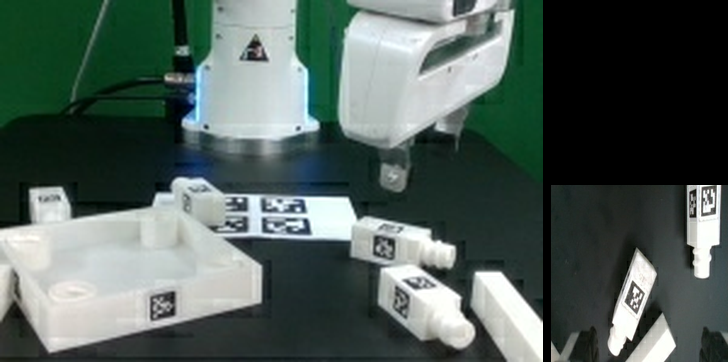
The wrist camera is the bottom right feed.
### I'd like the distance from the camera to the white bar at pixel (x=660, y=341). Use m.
0.175 m

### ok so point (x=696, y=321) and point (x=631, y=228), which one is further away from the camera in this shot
point (x=696, y=321)

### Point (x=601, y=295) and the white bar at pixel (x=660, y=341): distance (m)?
0.093 m

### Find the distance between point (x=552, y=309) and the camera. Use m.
0.182 m

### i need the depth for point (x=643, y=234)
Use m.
0.180 m

